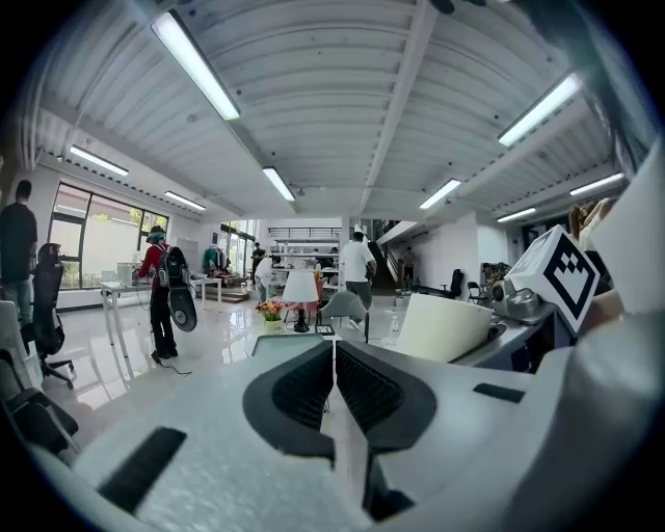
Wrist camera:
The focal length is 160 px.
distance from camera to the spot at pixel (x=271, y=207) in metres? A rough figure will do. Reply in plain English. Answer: The spot at pixel (x=271, y=207) is at a depth of 4.2 m.
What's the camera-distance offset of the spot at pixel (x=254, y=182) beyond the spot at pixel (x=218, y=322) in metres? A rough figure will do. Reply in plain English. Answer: The extra depth of the spot at pixel (x=254, y=182) over the spot at pixel (x=218, y=322) is 0.5 m.
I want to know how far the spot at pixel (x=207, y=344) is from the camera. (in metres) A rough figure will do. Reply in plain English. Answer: In camera coordinates, the spot at pixel (x=207, y=344) has a depth of 1.6 m.
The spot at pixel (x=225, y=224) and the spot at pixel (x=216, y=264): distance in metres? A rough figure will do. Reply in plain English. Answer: The real-world distance between the spot at pixel (x=225, y=224) and the spot at pixel (x=216, y=264) is approximately 1.4 m.
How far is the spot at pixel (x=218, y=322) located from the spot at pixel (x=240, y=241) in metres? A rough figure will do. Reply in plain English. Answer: The estimated distance from the spot at pixel (x=240, y=241) to the spot at pixel (x=218, y=322) is 3.5 m.
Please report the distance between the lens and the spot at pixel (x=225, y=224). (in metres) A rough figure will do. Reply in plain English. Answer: From the viewpoint of this photo, the spot at pixel (x=225, y=224) is 4.9 m away.
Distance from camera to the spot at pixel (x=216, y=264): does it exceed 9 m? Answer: no
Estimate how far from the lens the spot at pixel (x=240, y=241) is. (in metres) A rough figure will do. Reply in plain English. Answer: The spot at pixel (x=240, y=241) has a depth from the camera of 5.1 m.
